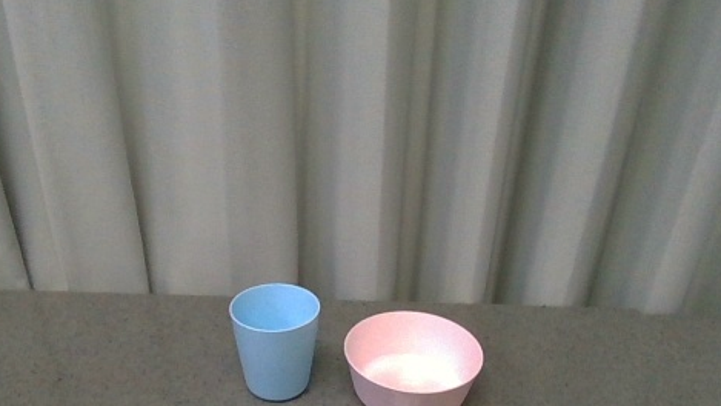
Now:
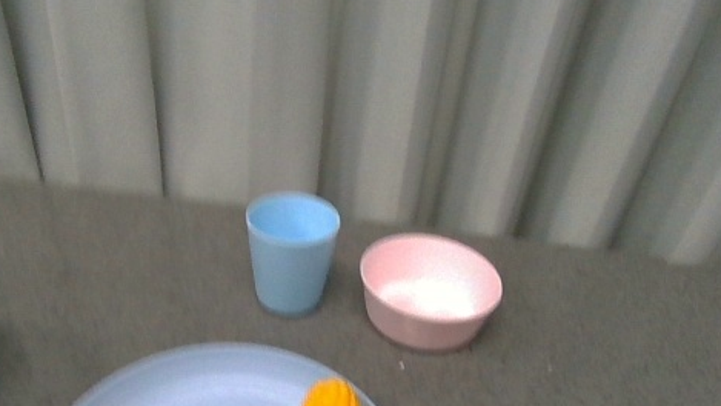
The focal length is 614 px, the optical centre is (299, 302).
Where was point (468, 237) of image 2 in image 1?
[447, 308]
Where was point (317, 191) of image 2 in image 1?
[298, 276]
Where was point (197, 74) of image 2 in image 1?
[174, 178]
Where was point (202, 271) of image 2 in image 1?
[191, 365]
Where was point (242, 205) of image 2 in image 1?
[226, 297]
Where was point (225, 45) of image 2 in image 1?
[198, 150]
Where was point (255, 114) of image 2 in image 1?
[232, 210]
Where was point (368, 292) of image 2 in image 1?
[354, 371]
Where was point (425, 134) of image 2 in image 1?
[394, 214]
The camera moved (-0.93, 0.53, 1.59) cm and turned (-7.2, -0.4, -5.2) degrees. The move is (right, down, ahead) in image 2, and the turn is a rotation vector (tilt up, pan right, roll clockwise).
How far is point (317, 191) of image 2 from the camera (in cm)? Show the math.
In image 1: (298, 276)
Lens distortion: small
Corrected for the turn = (298, 276) rotated by (7.2, 0.4, 5.2) degrees = (308, 198)
Disparity in x = 308 - 317 = -9 px, too small to triangulate
Depth by eye ≈ 70.9 cm
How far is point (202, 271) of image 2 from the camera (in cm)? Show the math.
In image 1: (191, 365)
Lens distortion: small
Corrected for the turn = (191, 365) rotated by (7.2, 0.4, 5.2) degrees = (194, 278)
Disparity in x = 194 - 202 = -8 px, too small to triangulate
Depth by eye ≈ 58.6 cm
